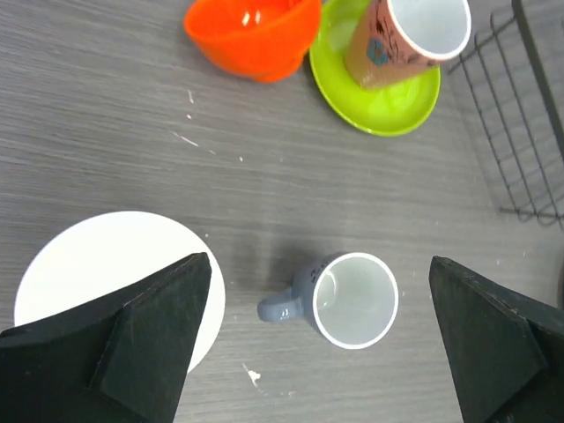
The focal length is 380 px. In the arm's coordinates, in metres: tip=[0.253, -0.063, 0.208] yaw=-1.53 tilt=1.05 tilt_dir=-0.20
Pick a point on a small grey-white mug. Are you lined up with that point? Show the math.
Small grey-white mug: pixel (342, 293)
Going straight down, the gripper lands at: (231, 259)
Offset right in the picture: about 0.096 m
Offset up in the picture: about -0.029 m
Picture right, in the arm's axes = (cos(yaw), sin(yaw)) = (cos(-1.53), sin(-1.53)) = (0.041, -0.999)
Picture up, in the arm's axes = (-sin(yaw), cos(yaw)) = (0.999, 0.041)
Move = offset right * picture right + offset up * picture up = 0.096 * (0.041, -0.999) + (-0.029) * (0.999, 0.041) = (-0.025, -0.097) m
New position = tip + move = (0.253, -0.063) + (-0.025, -0.097) = (0.228, -0.160) m
Length of the move = sqrt((-0.025)^2 + (-0.097)^2) = 0.100 m
Lined up (within 0.02 m)? 0.100 >= 0.02, so no
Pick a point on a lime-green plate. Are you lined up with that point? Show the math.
Lime-green plate: pixel (389, 110)
Going straight down, the gripper lands at: (231, 259)
Offset right in the picture: about 0.154 m
Offset up in the picture: about 0.156 m
Picture right, in the arm's axes = (cos(yaw), sin(yaw)) = (cos(-1.53), sin(-1.53)) = (0.041, -0.999)
Picture up, in the arm's axes = (-sin(yaw), cos(yaw)) = (0.999, 0.041)
Move = offset right * picture right + offset up * picture up = 0.154 * (0.041, -0.999) + 0.156 * (0.999, 0.041) = (0.162, -0.147) m
New position = tip + move = (0.253, -0.063) + (0.162, -0.147) = (0.415, -0.210) m
Length of the move = sqrt(0.162^2 + (-0.147)^2) = 0.219 m
Lined up (within 0.02 m)? 0.219 >= 0.02, so no
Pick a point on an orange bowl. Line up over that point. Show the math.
Orange bowl: pixel (254, 34)
Going straight down, the gripper lands at: (231, 259)
Offset right in the picture: about -0.006 m (measured parallel to the ground, though from here the point appears right of the landing spot)
Offset up in the picture: about 0.154 m
Picture right, in the arm's axes = (cos(yaw), sin(yaw)) = (cos(-1.53), sin(-1.53)) = (0.041, -0.999)
Picture up, in the arm's axes = (-sin(yaw), cos(yaw)) = (0.999, 0.041)
Move = offset right * picture right + offset up * picture up = -0.006 * (0.041, -0.999) + 0.154 * (0.999, 0.041) = (0.154, 0.012) m
New position = tip + move = (0.253, -0.063) + (0.154, 0.012) = (0.407, -0.051) m
Length of the move = sqrt(0.154^2 + 0.012^2) = 0.154 m
Already lined up (within 0.02 m)? 0.154 >= 0.02, so no
